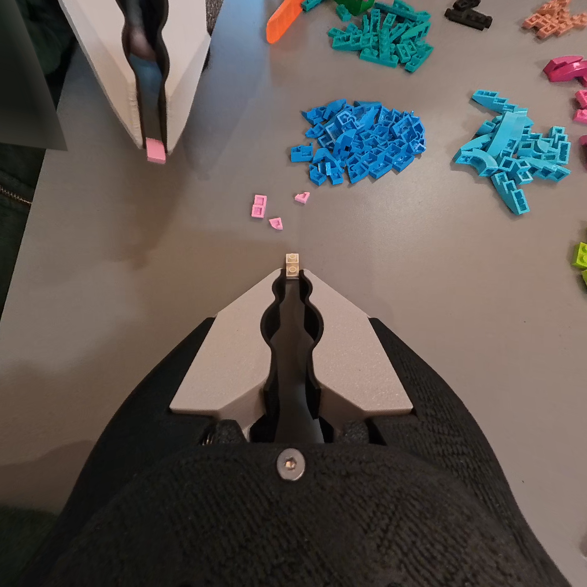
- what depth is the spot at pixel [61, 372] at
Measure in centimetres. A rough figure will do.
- 14 centimetres.
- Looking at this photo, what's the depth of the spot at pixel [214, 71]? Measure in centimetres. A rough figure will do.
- 21 centimetres.
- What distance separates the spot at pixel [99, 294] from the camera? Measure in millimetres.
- 153 millimetres.
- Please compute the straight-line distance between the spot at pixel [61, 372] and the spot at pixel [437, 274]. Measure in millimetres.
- 229 millimetres.
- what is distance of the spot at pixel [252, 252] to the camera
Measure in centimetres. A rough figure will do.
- 16 centimetres.
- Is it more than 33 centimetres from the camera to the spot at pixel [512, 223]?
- No.
